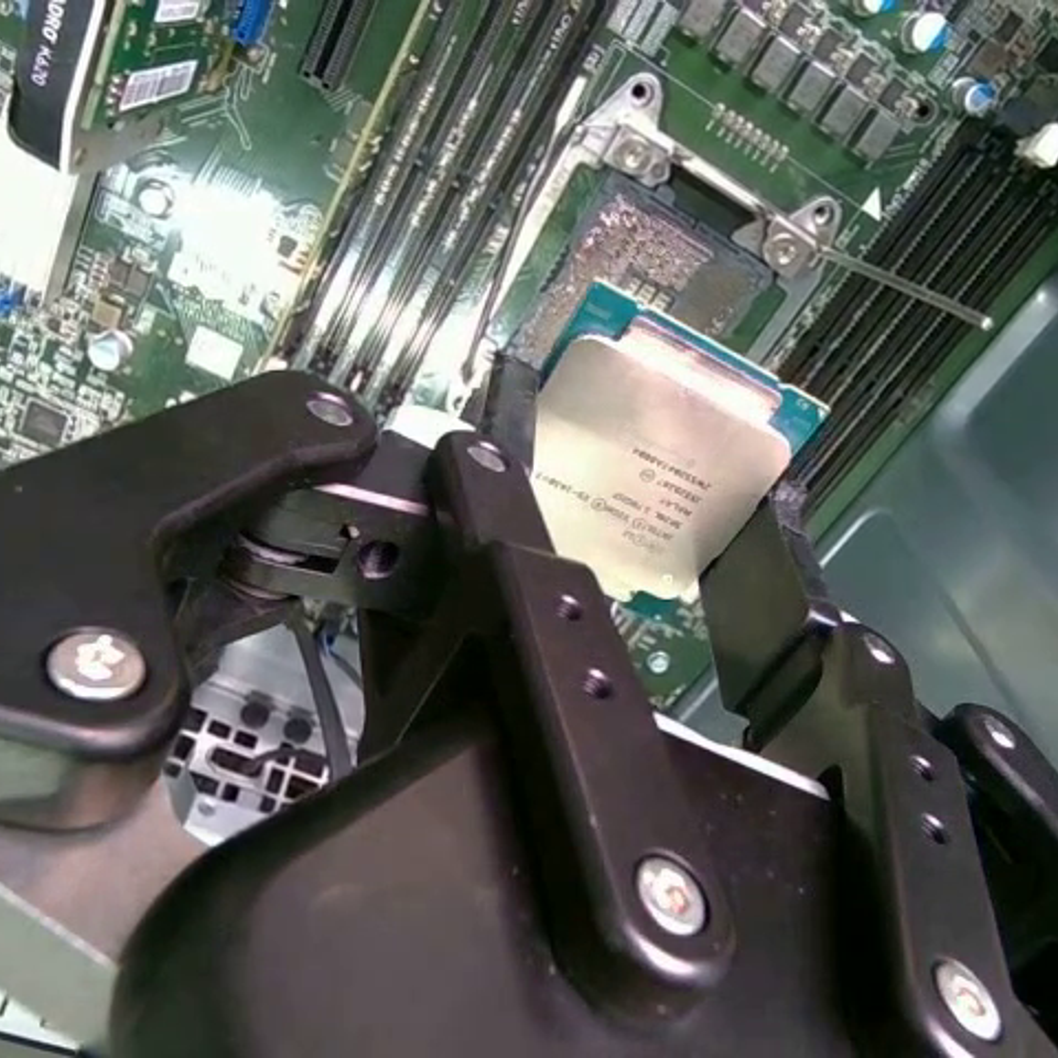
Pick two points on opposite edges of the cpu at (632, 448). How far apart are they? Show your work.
Actual span ≈ 4.2 cm
Endpoints: (540, 393), (746, 517)
Span in pixels = sqrt((746 - 540)^2 + (517 - 393)^2) = 240 px
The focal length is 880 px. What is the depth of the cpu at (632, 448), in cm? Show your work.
Distance = focal length * actual span / span in pixels = 880 * 4.2 / 240 = 15.4 cm
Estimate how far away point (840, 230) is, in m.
0.23
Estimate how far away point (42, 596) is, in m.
0.06
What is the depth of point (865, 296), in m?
0.23
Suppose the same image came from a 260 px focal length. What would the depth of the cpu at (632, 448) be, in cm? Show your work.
Distance = focal length * actual span / span in pixels = 260 * 4.2 / 240 = 4.5 cm
